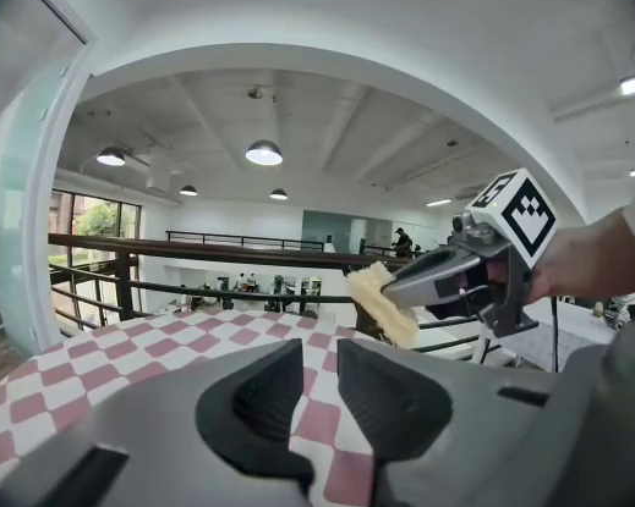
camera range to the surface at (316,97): 228.4 centimeters
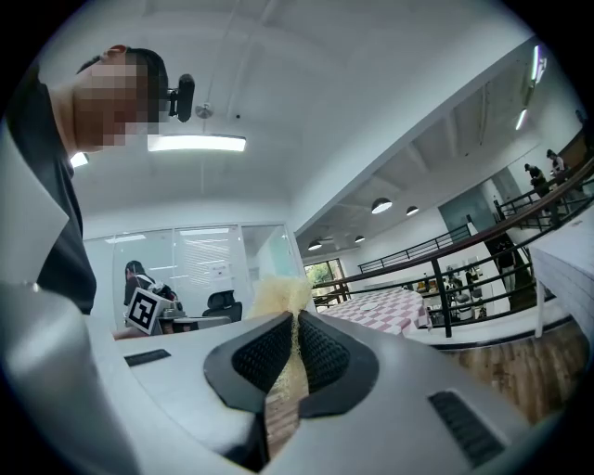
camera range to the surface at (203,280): 175.4 centimeters
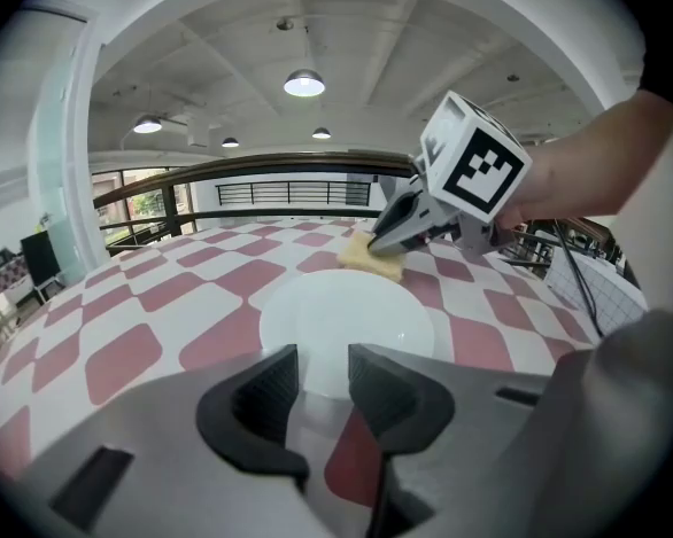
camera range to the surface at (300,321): 15.0 centimeters
